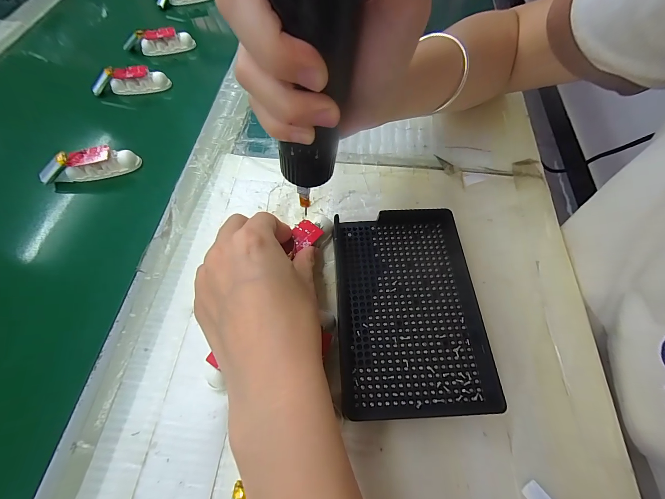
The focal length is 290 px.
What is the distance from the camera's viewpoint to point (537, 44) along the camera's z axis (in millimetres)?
230

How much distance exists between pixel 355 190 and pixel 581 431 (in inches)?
9.04

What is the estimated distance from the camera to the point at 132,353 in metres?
0.197

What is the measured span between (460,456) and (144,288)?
9.54 inches

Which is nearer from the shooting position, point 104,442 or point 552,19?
point 104,442

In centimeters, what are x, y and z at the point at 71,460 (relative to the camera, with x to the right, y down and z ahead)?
(-15.3, 12.4, 17.0)

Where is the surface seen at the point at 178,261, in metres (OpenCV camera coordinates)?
(-0.123, 0.010, 0.231)

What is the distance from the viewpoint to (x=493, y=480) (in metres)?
0.168

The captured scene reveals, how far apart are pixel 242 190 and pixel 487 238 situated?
217 millimetres

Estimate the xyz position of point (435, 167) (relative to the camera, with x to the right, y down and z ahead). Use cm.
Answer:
(9.8, -7.8, 27.6)

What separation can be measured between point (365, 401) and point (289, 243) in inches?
4.66

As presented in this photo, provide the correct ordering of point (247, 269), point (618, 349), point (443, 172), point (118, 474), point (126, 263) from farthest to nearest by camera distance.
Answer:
point (126, 263) → point (443, 172) → point (618, 349) → point (118, 474) → point (247, 269)

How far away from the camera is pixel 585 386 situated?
0.627 feet

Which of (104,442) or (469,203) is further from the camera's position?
(469,203)

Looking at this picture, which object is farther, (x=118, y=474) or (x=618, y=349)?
(x=618, y=349)

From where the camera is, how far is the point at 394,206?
0.848 feet

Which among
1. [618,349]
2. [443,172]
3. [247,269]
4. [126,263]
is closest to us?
[247,269]

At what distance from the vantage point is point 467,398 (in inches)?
6.84

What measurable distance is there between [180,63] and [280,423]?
46.7 cm

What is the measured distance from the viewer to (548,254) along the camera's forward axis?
23.1 centimetres

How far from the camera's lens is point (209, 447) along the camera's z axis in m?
0.174

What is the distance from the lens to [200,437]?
17.6cm

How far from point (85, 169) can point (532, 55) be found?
0.402m
